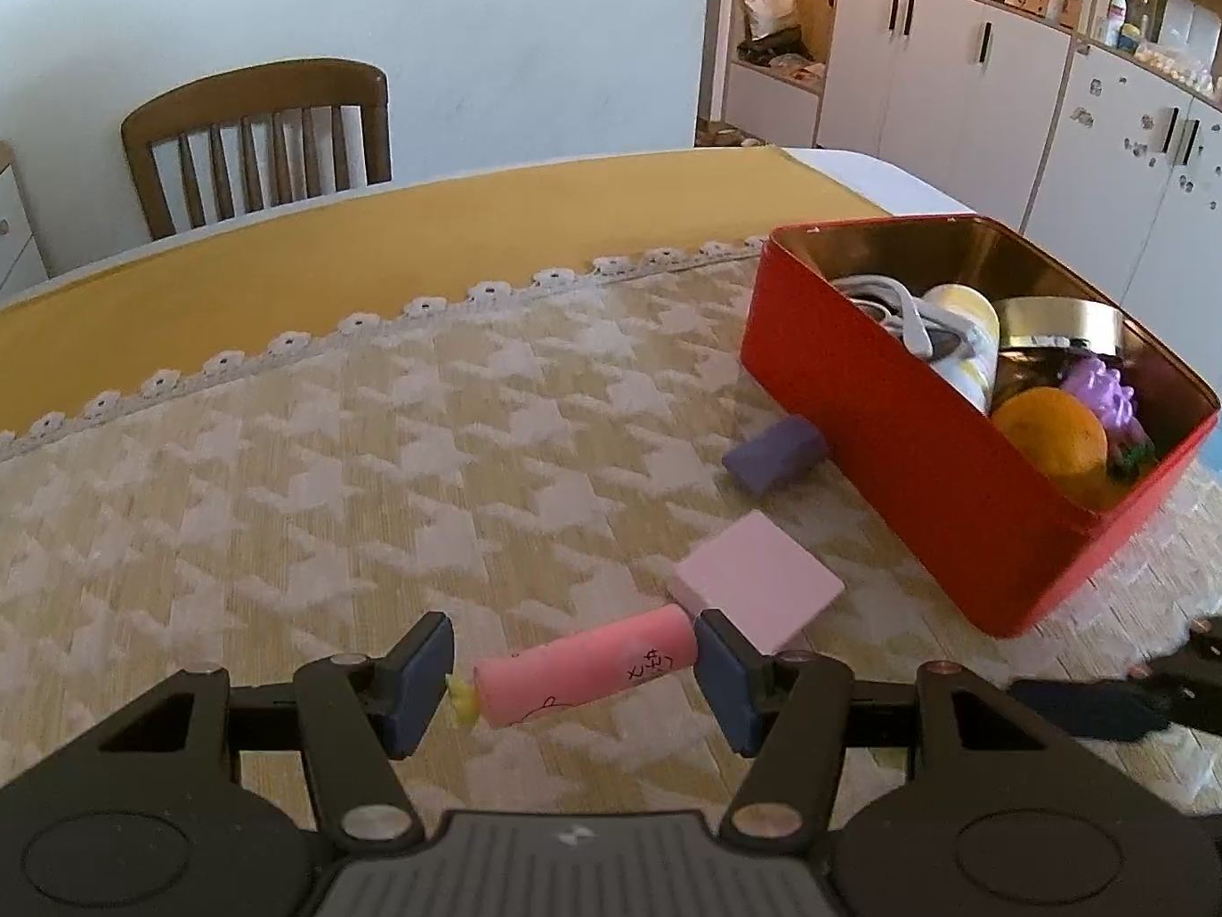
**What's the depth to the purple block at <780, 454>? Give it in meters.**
Approximately 0.238 meters.

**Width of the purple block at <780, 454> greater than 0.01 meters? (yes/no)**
Yes.

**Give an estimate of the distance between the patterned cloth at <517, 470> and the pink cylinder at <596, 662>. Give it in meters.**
Approximately 0.122 meters.

